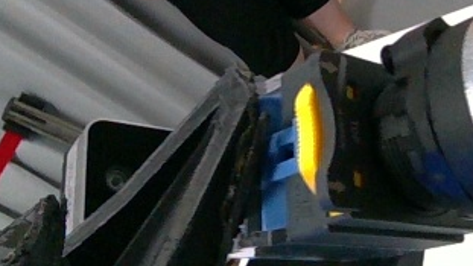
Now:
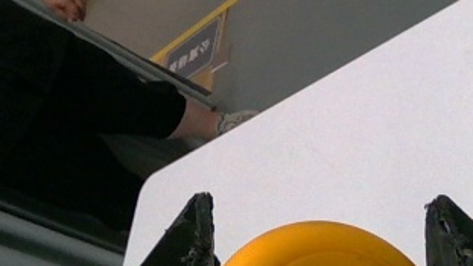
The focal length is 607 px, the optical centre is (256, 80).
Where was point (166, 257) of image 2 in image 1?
on the gripper
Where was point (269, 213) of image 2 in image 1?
out of view
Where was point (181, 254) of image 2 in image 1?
on the gripper
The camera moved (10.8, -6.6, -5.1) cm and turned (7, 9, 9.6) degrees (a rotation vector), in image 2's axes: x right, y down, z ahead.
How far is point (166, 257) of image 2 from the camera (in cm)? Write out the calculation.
Same point in image 1: it moves with the camera, so can't triangulate
Estimated depth ≈ 8.1 cm
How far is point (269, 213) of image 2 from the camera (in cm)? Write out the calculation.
Same point in image 1: out of view, so can't triangulate
Estimated depth ≈ 60.9 cm
